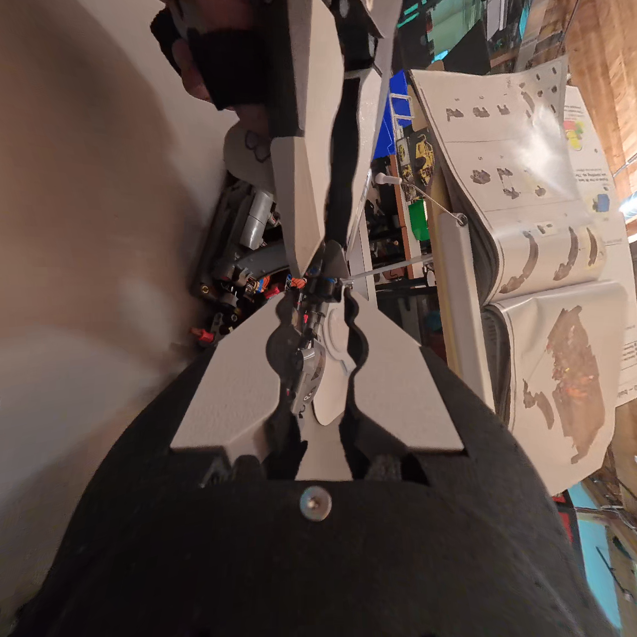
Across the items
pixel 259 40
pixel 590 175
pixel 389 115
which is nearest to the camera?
pixel 259 40

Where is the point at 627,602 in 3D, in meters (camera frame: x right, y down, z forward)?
(4.886, 4.503, 4.230)

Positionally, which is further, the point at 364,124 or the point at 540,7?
the point at 540,7

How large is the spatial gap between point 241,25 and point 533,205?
32.1 cm

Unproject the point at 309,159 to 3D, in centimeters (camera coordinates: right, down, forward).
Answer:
(-0.4, -6.4, 10.8)

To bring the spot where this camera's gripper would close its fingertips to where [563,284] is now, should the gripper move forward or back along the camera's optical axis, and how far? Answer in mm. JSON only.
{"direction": "forward", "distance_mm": 145}

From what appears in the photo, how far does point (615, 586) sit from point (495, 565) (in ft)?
25.939

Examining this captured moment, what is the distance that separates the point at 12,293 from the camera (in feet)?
0.367

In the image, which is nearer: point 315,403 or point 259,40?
point 259,40

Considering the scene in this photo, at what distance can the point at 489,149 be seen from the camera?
29.0 cm

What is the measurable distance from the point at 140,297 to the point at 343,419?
0.276 meters

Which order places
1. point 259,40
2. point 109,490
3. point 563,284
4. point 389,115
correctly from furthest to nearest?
1. point 389,115
2. point 563,284
3. point 259,40
4. point 109,490

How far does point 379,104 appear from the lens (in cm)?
14.8

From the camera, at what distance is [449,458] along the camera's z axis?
61 millimetres

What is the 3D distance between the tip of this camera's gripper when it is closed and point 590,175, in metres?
0.440

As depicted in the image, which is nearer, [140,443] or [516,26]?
[140,443]

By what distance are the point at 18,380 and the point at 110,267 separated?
65 millimetres

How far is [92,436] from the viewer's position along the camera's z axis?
0.424 feet

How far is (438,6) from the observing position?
12.013ft

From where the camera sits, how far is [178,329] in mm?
176

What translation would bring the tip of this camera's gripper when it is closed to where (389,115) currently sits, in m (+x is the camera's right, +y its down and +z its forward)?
(0.129, -0.357, 0.337)

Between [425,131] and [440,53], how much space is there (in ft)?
12.396

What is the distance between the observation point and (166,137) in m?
0.187

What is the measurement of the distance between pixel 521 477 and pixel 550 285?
319mm

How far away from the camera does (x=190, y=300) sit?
0.614ft

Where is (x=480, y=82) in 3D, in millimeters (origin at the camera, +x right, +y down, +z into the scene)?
(182, -265, 300)

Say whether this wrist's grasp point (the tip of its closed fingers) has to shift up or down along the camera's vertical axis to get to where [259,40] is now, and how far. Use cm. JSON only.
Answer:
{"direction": "up", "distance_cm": 8.4}
